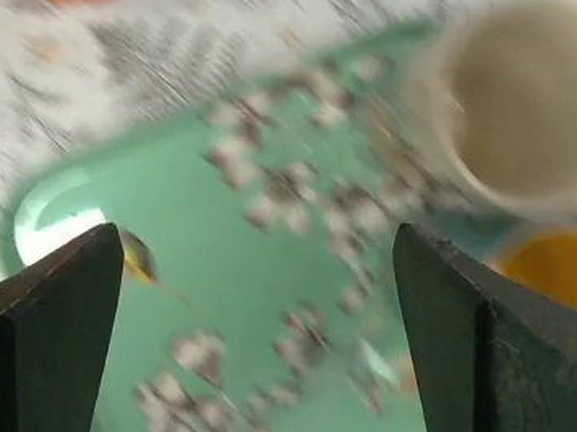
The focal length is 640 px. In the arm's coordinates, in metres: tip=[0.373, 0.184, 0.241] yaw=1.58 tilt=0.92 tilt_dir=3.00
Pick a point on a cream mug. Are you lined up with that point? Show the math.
Cream mug: at (538, 102)
Spot straight below the gripper: (186, 207)
Offset right in the picture ≈ 0.163 m
Offset up in the picture ≈ 0.051 m
Picture right, in the arm's axes = (cos(yaw), sin(yaw)) = (cos(1.58), sin(1.58)) = (-0.009, 1.000)
Picture up, in the arm's axes = (-sin(yaw), cos(yaw)) = (-1.000, -0.009)
Move = offset right × picture right + offset up × picture up = 0.163 × (-0.009, 1.000) + 0.051 × (-1.000, -0.009) = (-0.052, 0.163) m
Target = tip + move = (0.373, 0.184) + (-0.052, 0.163) = (0.321, 0.347) m
Length of the move = √((-0.052)² + 0.163²) = 0.171 m
Lined up (within 0.02 m)? 0.171 ≥ 0.02, so no
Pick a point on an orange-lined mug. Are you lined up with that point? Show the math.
Orange-lined mug: at (566, 272)
Spot straight below the gripper: (186, 207)
Offset right in the picture ≈ 0.193 m
Offset up in the picture ≈ -0.035 m
Picture right, in the arm's axes = (cos(yaw), sin(yaw)) = (cos(1.58), sin(1.58)) = (-0.009, 1.000)
Picture up, in the arm's axes = (-sin(yaw), cos(yaw)) = (-1.000, -0.009)
Move = offset right × picture right + offset up × picture up = 0.193 × (-0.009, 1.000) + (-0.035) × (-1.000, -0.009) = (0.033, 0.193) m
Target = tip + move = (0.373, 0.184) + (0.033, 0.193) = (0.406, 0.377) m
Length of the move = √(0.033² + 0.193²) = 0.196 m
Lined up (within 0.02 m)? 0.196 ≥ 0.02, so no
